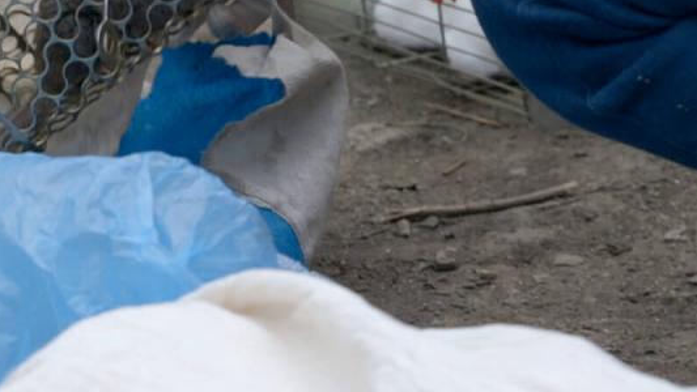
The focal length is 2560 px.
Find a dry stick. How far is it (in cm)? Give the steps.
Position in the image: (484, 205)
Edge pixels: (381, 220), (576, 190)
Apparent span = √((576 − 381)² + (220 − 190)²) = 197 px
Actual span ≈ 11.4 cm
Depth = focal length × actual span ÷ apparent span = 2560 × 11.4 ÷ 197 = 148.1 cm
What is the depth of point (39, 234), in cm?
110.8
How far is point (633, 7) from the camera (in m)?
1.164
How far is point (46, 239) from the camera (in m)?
1.106
